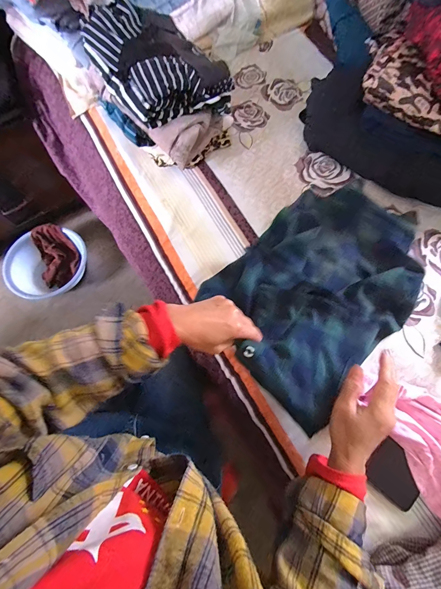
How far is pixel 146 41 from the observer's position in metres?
0.523

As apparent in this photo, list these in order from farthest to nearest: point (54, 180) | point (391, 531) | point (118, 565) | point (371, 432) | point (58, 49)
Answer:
point (54, 180) > point (58, 49) > point (391, 531) > point (371, 432) > point (118, 565)

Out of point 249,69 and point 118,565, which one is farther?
point 249,69

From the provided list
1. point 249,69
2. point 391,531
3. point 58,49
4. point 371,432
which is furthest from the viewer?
point 249,69

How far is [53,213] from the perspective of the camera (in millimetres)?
1257

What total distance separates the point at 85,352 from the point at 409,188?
0.735m

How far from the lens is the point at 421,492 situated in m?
0.415

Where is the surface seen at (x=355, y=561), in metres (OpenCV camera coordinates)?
(0.150, 0.295, 0.290)

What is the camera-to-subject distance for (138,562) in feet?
0.701

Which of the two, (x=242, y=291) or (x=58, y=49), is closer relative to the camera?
(x=242, y=291)

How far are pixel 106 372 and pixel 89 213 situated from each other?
1.252 m

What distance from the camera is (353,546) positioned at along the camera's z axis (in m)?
0.297

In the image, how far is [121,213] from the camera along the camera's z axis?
66.1cm

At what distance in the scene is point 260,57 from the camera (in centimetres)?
79.8

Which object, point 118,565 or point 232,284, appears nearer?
point 118,565

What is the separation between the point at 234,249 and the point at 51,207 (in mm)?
1102

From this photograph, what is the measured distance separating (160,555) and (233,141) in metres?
0.755

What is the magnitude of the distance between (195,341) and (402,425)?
14.08 inches

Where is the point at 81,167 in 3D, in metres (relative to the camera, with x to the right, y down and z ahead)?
(-0.404, -0.369, 0.762)

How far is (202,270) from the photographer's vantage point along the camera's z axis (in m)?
0.568

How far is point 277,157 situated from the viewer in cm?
65.6

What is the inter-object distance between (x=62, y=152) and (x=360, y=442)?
3.755 feet

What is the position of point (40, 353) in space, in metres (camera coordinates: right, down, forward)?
(-0.203, 0.066, 0.296)
